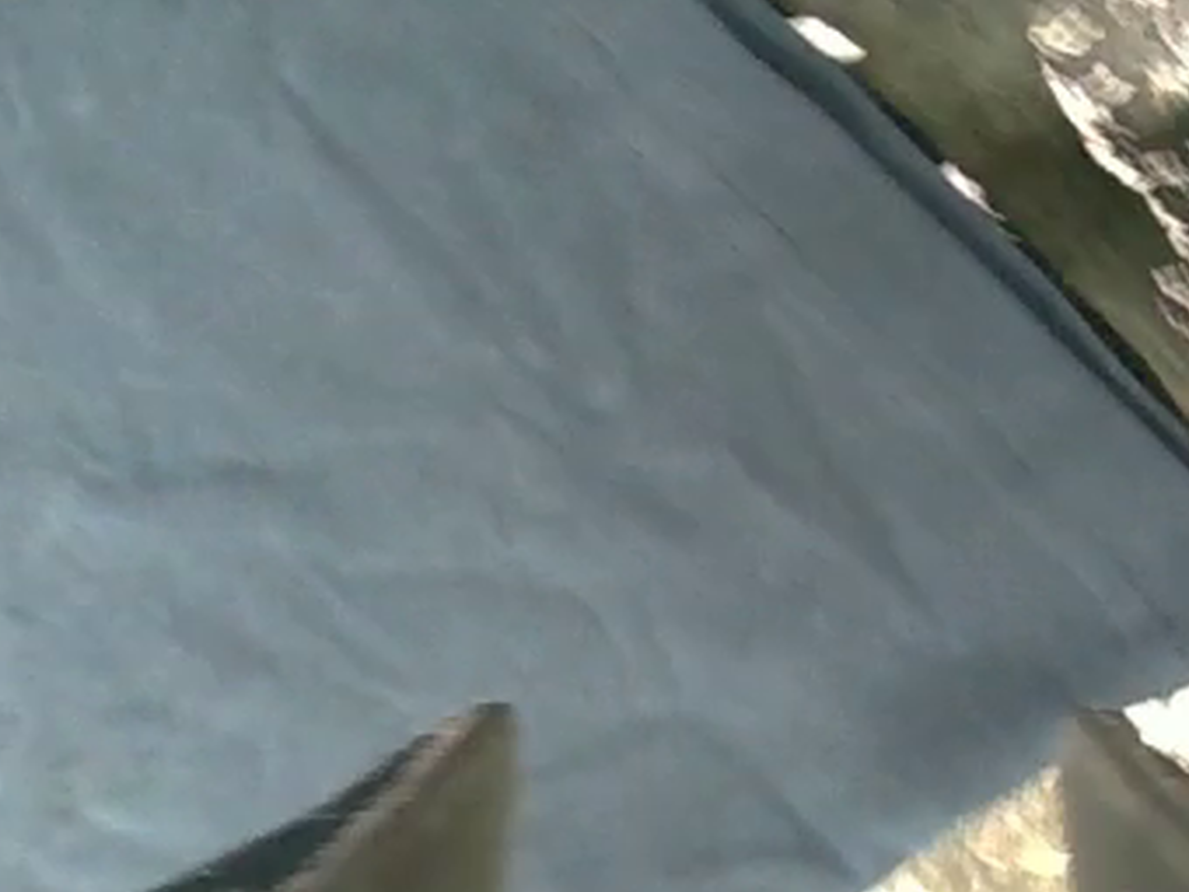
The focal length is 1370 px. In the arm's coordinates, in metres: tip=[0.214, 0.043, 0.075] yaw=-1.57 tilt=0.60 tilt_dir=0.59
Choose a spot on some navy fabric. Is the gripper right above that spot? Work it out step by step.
Navy fabric: pixel (351, 306)
Going straight down, the gripper lands at: (937, 544)
Offset right in the picture: about -0.099 m
Offset up in the picture: about 0.030 m
Picture right, in the arm's axes = (cos(yaw), sin(yaw)) = (cos(-1.57), sin(-1.57)) = (0.001, -1.000)
Picture up, in the arm's axes = (-sin(yaw), cos(yaw)) = (1.000, 0.001)
Move = offset right * picture right + offset up * picture up = -0.099 * (0.001, -1.000) + 0.030 * (1.000, 0.001) = (0.030, 0.099) m
Target = tip + move = (0.214, 0.043) + (0.030, 0.099) = (0.244, 0.142) m
Distance to move = sqrt(0.030^2 + 0.099^2) = 0.103 m
Lined up (within 0.02 m)? 0.103 >= 0.02, so no
